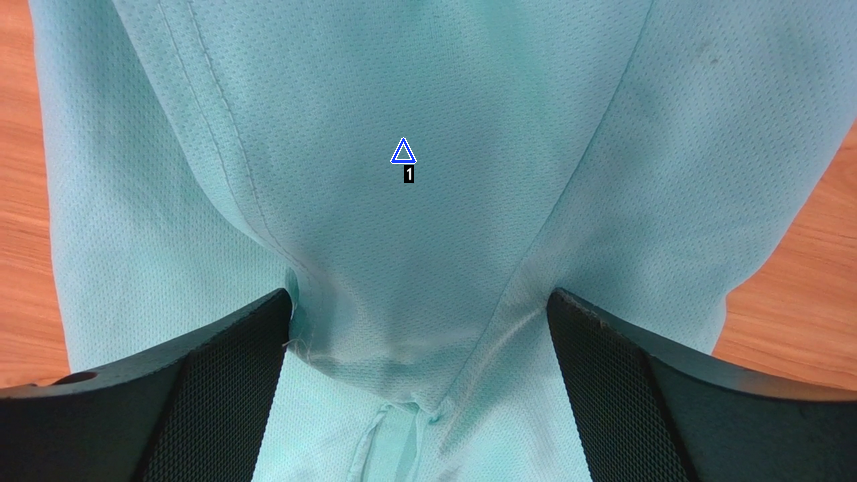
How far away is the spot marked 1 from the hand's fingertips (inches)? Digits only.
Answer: 1.9
